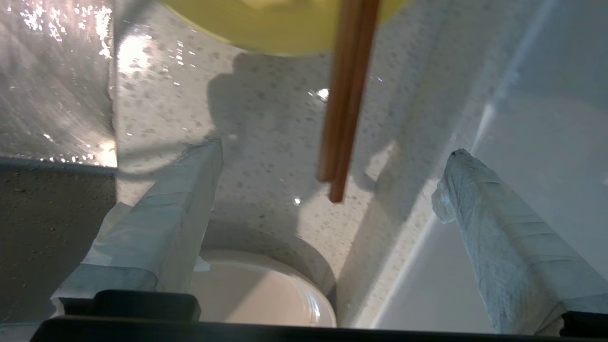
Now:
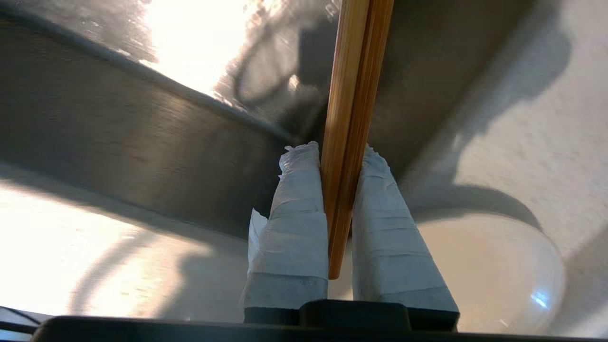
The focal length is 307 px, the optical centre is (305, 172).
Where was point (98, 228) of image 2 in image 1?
out of view
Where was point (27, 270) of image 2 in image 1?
out of view
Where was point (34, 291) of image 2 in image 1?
out of view
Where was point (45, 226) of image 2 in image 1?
out of view
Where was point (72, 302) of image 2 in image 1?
out of view
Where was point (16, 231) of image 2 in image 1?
out of view
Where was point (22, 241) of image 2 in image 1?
out of view
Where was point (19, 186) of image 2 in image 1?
out of view
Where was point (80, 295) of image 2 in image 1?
out of view
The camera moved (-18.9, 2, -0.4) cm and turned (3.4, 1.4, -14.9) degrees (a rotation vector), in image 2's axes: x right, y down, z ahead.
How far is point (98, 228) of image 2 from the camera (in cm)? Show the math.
Match in image 1: out of view, so can't triangulate
Depth ≈ 18.9 cm
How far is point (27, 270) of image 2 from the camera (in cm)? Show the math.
Match in image 1: out of view, so can't triangulate
Depth ≈ 19.6 cm
